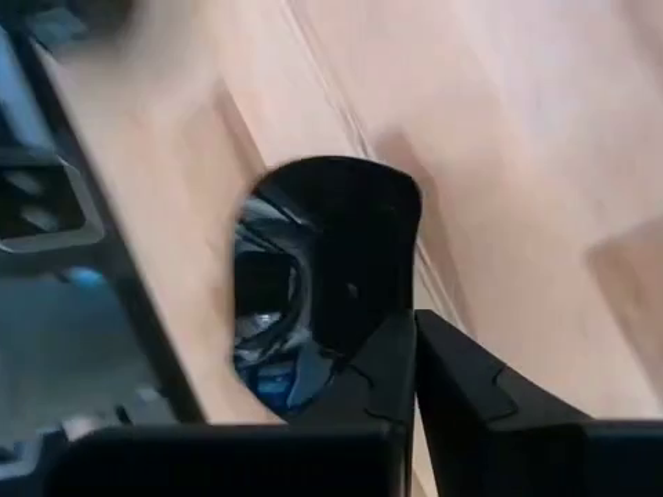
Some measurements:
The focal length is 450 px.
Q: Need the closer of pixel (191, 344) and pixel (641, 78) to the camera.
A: Pixel (641, 78)
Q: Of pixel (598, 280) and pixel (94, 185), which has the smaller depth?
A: Pixel (598, 280)
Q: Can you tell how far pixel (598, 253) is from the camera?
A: 126 mm
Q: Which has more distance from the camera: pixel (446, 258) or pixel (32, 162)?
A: Pixel (32, 162)
